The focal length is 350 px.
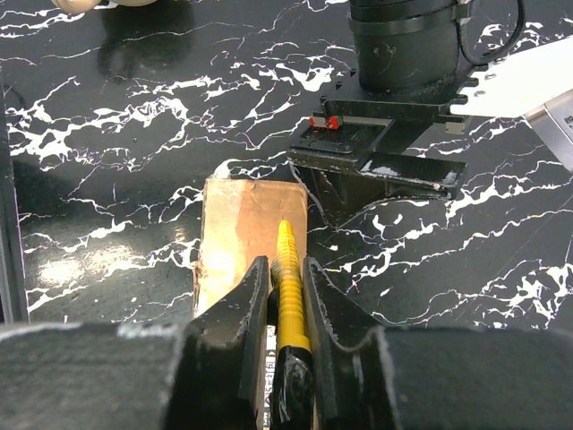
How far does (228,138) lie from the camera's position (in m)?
0.333

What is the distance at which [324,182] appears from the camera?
23.4cm

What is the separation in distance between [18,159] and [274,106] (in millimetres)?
237

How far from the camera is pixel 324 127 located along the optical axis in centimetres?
22.5

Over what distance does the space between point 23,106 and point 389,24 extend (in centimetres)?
33.1

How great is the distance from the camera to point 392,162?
18.9 centimetres

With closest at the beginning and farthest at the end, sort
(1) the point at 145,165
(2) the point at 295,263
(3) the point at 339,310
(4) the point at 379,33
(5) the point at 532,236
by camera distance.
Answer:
(3) the point at 339,310, (2) the point at 295,263, (4) the point at 379,33, (1) the point at 145,165, (5) the point at 532,236

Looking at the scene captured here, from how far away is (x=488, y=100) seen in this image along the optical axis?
16.9 centimetres

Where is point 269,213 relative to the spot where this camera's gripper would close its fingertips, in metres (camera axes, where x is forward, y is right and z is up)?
(0.093, -0.013, 0.023)

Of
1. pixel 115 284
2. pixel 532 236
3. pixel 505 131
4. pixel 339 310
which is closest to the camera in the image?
pixel 339 310

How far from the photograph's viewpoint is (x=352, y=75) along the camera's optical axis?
23.9 cm

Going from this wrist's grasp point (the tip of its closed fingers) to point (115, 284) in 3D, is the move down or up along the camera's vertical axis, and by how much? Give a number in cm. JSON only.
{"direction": "down", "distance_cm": 3.6}

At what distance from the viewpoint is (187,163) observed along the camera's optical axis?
32.3 centimetres

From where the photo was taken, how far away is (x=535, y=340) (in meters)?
0.033

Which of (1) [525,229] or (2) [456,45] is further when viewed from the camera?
(1) [525,229]

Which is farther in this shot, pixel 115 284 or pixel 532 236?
pixel 532 236

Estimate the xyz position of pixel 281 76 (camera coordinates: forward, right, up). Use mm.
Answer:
(355, -9, 144)

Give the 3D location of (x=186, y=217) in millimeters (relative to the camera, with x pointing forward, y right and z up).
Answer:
(311, -92, 1)

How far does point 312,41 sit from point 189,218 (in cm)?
22.5

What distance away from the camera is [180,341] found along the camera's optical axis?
3.6 cm

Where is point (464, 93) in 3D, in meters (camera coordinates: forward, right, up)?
(0.181, 0.091, 0.065)

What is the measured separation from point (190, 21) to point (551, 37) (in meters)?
0.408

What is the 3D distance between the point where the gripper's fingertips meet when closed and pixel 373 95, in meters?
0.115

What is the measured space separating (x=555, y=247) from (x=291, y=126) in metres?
0.284

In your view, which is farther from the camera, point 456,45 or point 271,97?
point 271,97

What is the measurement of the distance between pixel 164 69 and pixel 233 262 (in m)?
0.226

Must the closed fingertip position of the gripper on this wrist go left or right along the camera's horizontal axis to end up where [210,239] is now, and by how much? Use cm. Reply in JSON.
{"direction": "left", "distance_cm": 5.1}
